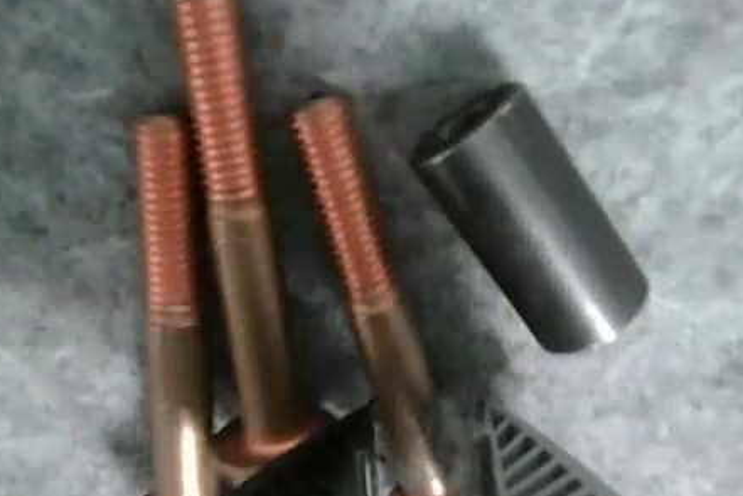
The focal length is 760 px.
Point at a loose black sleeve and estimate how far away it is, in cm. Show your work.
Location: (531, 218)
Edge pixels: (455, 109), (615, 338)
Apparent size = sqrt((615 - 455)^2 + (338 - 109)^2) = 279 px
Physical size ≈ 3.9 cm
Distance = focal length * physical size / apparent size = 760 * 3.9 / 279 = 10.6 cm
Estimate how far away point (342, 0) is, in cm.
10.3
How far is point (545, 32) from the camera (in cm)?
10.4
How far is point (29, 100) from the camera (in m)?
0.108
